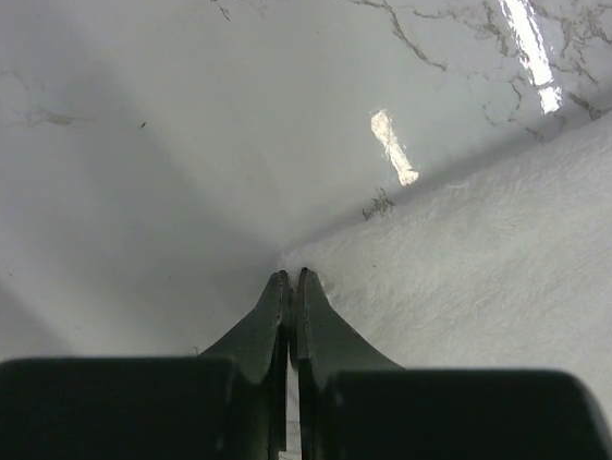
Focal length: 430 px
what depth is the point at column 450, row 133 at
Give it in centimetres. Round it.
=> That's 15 centimetres.
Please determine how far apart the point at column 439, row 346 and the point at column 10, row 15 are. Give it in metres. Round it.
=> About 0.18 metres, straight-line.
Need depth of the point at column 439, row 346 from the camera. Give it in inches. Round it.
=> Roughly 7 inches from the viewpoint.
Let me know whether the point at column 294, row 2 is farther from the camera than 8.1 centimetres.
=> yes
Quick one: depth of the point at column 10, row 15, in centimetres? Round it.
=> 12 centimetres, roughly.
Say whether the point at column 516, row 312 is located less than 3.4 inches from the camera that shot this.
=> no
